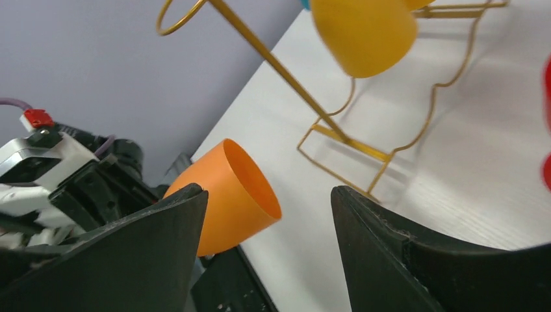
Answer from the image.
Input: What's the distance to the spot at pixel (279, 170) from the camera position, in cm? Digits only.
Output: 55.5
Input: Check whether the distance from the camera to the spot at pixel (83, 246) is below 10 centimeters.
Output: Yes.
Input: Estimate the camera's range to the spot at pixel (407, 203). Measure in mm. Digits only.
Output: 372
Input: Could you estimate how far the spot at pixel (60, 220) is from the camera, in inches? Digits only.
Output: 12.7
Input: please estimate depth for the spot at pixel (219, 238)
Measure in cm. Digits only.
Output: 22.1
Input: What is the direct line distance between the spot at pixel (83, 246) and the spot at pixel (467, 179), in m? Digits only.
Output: 0.393
